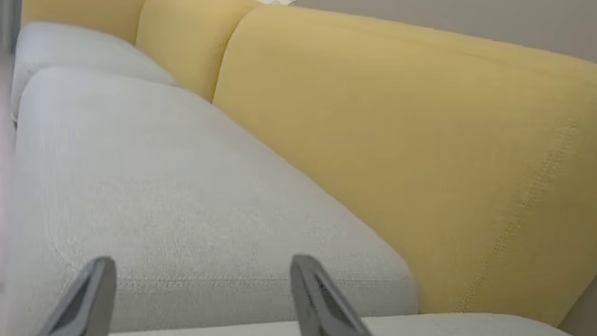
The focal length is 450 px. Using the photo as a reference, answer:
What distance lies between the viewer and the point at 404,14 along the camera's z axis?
131.8 cm

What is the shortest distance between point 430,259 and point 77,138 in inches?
23.82

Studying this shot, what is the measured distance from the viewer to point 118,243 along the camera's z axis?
1.513 ft

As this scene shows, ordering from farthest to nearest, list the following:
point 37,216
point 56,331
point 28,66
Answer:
point 28,66
point 37,216
point 56,331

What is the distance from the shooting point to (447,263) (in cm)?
71.9

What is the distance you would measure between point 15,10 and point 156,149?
285.0 cm

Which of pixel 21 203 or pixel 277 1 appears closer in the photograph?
pixel 21 203

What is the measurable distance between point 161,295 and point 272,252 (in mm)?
164

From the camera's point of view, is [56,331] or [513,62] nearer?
[56,331]

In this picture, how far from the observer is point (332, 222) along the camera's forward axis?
2.320ft

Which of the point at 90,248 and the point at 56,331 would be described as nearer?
the point at 56,331

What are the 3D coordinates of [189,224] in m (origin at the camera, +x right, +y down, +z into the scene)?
(-0.134, 0.069, 0.537)

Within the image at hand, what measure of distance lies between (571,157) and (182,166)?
52.8 centimetres

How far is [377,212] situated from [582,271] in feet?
1.07

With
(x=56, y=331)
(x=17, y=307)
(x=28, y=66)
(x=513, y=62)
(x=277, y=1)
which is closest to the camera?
(x=56, y=331)

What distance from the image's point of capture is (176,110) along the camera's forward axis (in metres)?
1.04

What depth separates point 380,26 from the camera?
1023 millimetres

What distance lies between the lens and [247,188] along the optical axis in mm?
690

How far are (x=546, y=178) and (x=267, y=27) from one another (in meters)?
0.87

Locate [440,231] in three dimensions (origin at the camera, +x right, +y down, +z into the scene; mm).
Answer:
(214, 101, 734)

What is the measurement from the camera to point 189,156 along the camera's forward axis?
747 mm

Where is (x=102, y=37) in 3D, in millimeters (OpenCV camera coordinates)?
(-896, -611, 2007)

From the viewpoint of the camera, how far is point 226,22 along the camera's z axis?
5.057 ft
